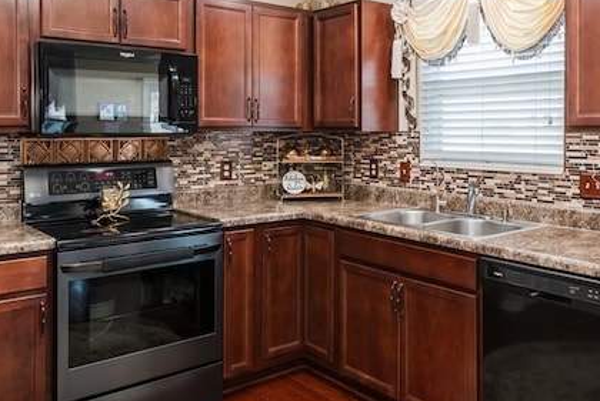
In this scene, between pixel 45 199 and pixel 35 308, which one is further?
pixel 45 199

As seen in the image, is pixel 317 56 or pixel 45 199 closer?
pixel 45 199

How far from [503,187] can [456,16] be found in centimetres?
97

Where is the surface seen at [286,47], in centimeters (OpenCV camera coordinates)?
(-8, -94, 368)

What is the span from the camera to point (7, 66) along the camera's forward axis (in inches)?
111

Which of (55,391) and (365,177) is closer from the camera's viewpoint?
(55,391)

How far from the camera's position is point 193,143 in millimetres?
3731

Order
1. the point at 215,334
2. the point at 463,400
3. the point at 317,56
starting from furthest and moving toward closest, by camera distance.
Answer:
1. the point at 317,56
2. the point at 215,334
3. the point at 463,400

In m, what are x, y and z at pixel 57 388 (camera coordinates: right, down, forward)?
(-1.02, 0.79, 2.70)

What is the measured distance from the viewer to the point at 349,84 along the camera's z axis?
139 inches

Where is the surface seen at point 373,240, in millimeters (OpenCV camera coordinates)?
(366, 196, 2951)

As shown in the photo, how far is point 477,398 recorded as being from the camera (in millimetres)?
2484

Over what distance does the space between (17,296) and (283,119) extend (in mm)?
1757

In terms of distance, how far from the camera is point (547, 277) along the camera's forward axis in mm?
2139

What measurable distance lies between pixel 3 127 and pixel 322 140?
201cm

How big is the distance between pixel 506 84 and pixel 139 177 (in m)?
2.07

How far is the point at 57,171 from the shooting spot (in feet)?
10.5

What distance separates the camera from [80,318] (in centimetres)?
274

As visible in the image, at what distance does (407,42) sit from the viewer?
351 cm

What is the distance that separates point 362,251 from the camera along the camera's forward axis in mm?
3037

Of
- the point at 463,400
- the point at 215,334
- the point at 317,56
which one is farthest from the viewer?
the point at 317,56

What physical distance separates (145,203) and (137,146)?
0.33m

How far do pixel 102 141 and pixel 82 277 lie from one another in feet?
3.05
